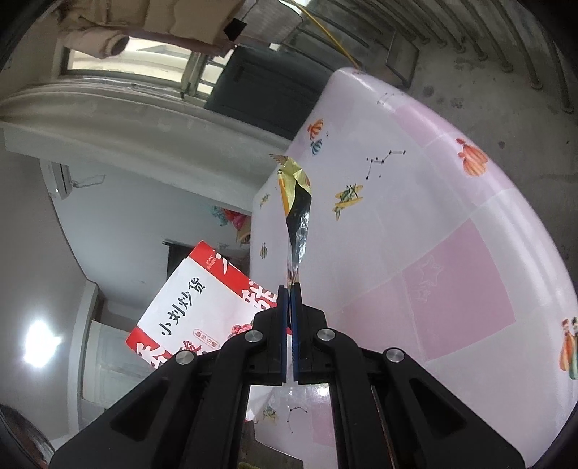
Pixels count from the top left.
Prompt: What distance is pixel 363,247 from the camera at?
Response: 26.6cm or so.

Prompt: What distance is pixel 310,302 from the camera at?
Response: 34.2cm or so.

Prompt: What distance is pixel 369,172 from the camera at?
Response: 28.5cm or so.

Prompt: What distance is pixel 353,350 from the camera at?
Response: 7.0cm or so.

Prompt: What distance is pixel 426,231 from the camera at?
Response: 18.4cm or so.

